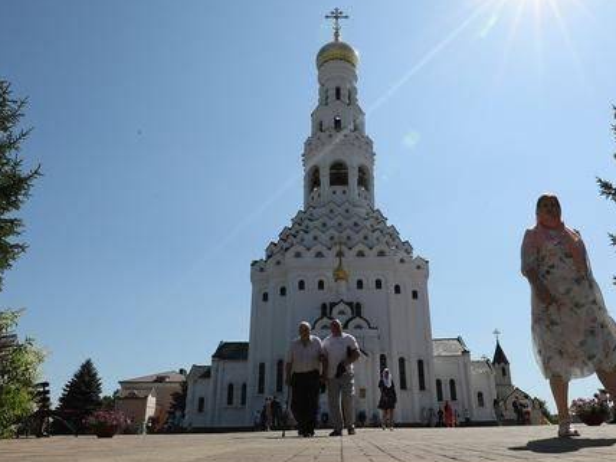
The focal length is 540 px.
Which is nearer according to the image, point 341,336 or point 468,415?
point 341,336

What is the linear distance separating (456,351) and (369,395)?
16.8 m

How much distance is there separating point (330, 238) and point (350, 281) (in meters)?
4.56

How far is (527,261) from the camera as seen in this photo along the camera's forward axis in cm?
651

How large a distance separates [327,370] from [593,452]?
7.08 metres

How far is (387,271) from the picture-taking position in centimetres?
4853

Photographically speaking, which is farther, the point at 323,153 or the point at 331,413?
the point at 323,153

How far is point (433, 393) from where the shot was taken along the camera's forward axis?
45.2 m

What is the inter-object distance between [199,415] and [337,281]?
18328 mm

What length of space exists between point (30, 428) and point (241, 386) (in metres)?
31.1

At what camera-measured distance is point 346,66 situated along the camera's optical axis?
60.2 m

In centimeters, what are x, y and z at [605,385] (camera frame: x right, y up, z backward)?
(348, -180, -605)

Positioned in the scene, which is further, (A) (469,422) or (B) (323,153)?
(B) (323,153)

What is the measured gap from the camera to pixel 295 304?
47.8m

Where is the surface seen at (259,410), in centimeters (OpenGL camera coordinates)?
(-387, -1491, -4505)

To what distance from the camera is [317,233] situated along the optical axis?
5045cm

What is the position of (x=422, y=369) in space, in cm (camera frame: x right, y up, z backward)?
(1006, -1204, -4625)

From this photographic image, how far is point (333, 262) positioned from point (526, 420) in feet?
68.3

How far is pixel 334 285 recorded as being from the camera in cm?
4813

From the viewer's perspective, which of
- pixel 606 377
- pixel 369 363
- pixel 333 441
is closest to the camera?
pixel 606 377

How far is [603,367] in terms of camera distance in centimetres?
596

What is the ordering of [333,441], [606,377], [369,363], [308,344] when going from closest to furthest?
[606,377] → [333,441] → [308,344] → [369,363]

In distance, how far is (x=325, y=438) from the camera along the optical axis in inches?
408
